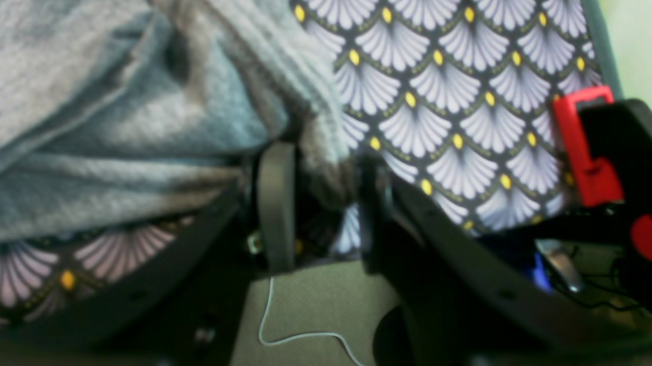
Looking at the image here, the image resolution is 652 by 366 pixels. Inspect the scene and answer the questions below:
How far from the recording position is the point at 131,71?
97 mm

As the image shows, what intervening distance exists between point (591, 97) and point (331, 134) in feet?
0.46

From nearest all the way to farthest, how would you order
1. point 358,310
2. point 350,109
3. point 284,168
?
point 284,168 → point 350,109 → point 358,310

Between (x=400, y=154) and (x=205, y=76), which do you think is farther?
(x=400, y=154)

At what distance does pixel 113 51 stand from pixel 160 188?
4.6cm

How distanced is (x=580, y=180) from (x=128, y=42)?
7.90 inches

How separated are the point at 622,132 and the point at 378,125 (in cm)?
11.0

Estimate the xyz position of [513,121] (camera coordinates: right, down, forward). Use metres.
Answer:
(0.089, -0.029, 0.146)

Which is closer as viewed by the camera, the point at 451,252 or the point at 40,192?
the point at 451,252

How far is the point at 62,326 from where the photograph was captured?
1.88 inches

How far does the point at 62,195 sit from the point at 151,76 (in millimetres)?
47

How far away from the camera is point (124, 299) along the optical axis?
0.180ft

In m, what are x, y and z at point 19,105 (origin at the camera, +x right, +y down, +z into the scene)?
(-0.093, -0.023, 0.092)

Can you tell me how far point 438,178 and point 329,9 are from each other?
88 mm

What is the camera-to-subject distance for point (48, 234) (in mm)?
100

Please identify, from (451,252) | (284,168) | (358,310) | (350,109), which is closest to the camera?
(451,252)

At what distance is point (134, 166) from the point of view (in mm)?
98

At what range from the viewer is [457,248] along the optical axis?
68 millimetres

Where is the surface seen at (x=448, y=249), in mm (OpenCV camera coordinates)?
(27, 15, 68)

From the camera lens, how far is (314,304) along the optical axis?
2.855 ft

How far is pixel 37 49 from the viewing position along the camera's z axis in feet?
0.32

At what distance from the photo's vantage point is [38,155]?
0.302ft

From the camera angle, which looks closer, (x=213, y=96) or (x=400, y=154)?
(x=213, y=96)
